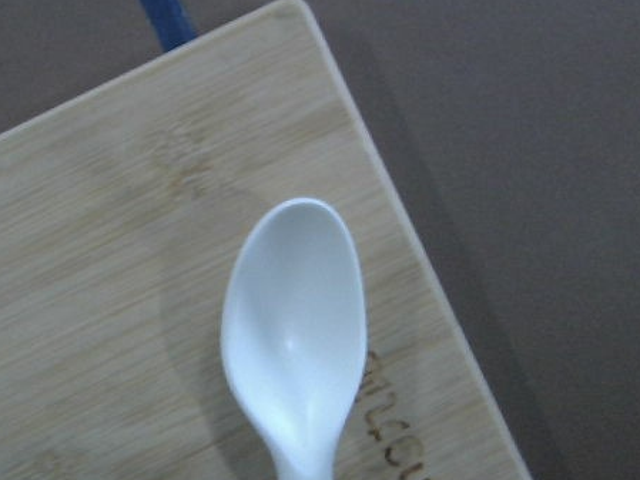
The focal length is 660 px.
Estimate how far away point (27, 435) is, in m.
0.167
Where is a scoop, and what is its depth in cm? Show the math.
Pixel: (292, 319)
Edge pixels: (224, 369), (362, 369)
Size in pixels = 362 - 224 = 138 px
Real size ~ 3.1 cm
Distance from the camera = focal length * real size / size in pixels = 660 * 3.1 / 138 = 14.8 cm
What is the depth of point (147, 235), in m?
0.168
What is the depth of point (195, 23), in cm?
18.4
